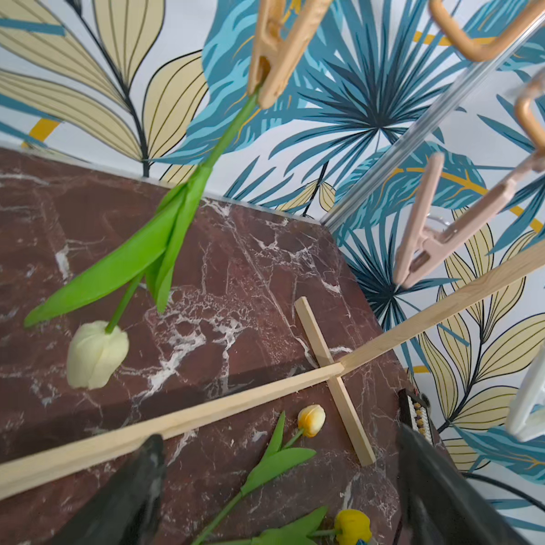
To reach the cream-white tulip at pixel (309, 421), the hand has to go right.
The along-axis distance from the fingertips to the cream-white tulip at pixel (309, 421) works out to 22.7cm.
